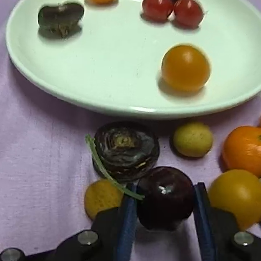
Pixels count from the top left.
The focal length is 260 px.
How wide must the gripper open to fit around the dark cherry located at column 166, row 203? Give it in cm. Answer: 2.4
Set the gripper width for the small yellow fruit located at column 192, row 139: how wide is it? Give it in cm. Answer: 2.8
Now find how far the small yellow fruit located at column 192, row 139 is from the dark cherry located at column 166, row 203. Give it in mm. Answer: 61
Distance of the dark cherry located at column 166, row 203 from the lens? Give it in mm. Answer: 107
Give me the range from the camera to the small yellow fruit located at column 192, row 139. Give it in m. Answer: 0.160
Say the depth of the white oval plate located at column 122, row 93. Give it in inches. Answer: 7.5
